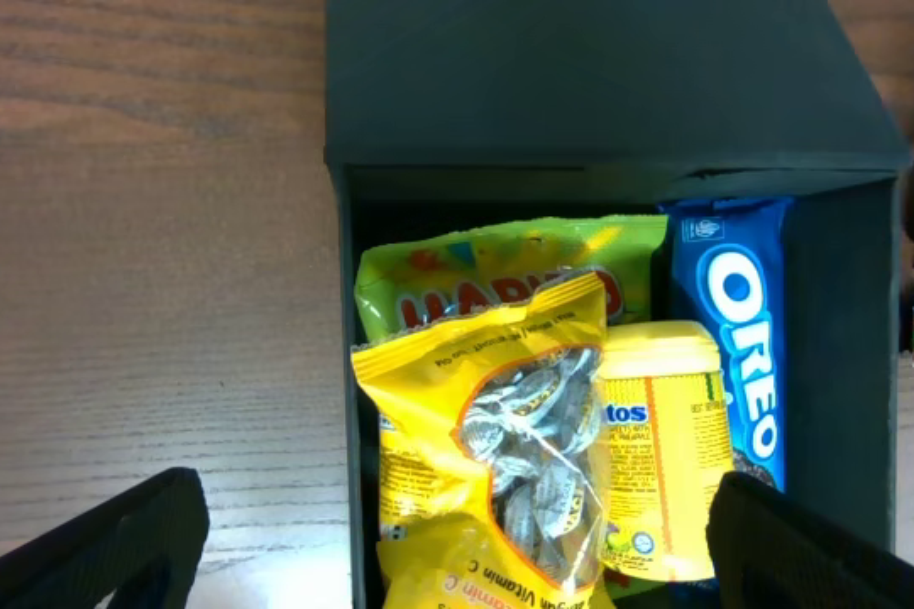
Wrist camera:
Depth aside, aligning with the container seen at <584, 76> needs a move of 4 centimeters right and 6 centimeters up.
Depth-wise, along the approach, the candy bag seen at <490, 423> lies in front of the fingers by 5 centimeters.
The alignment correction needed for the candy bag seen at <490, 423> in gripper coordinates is 1 centimeter right and 2 centimeters down.
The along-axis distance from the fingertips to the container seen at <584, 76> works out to 12 centimeters.
